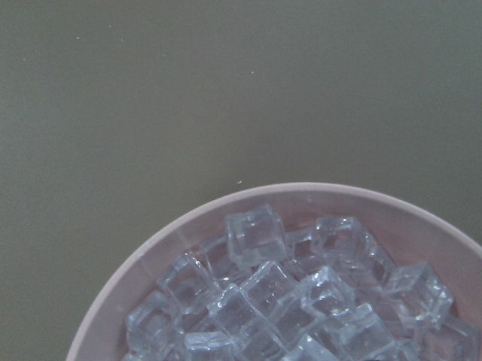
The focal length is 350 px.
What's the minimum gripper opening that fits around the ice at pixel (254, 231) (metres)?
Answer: 0.027 metres.
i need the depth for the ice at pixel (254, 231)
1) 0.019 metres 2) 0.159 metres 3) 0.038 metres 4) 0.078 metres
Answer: 2
